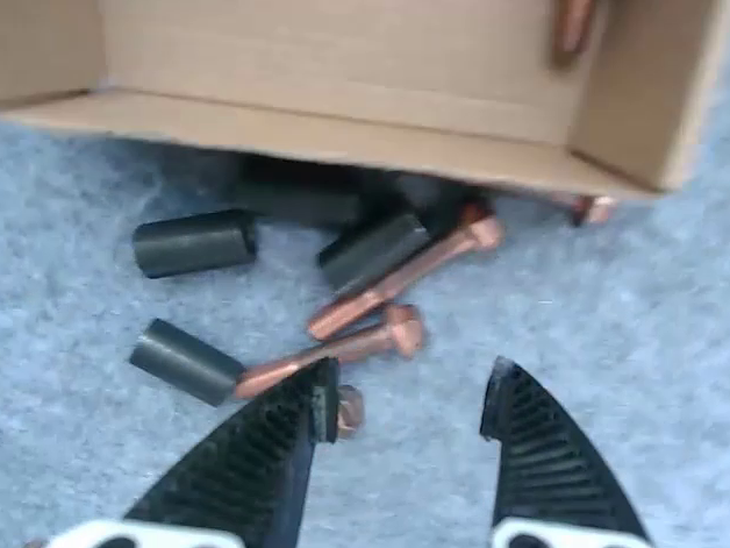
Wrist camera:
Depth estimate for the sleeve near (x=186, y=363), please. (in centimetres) 17.8 cm or so.
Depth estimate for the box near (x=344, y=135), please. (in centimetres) 13.4 cm or so.
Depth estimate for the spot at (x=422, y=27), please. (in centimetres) 14.6 cm or so.
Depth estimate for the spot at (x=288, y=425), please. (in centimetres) 10.3 cm or so.
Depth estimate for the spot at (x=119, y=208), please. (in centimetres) 17.1 cm or so.
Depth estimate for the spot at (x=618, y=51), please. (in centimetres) 13.3 cm or so.
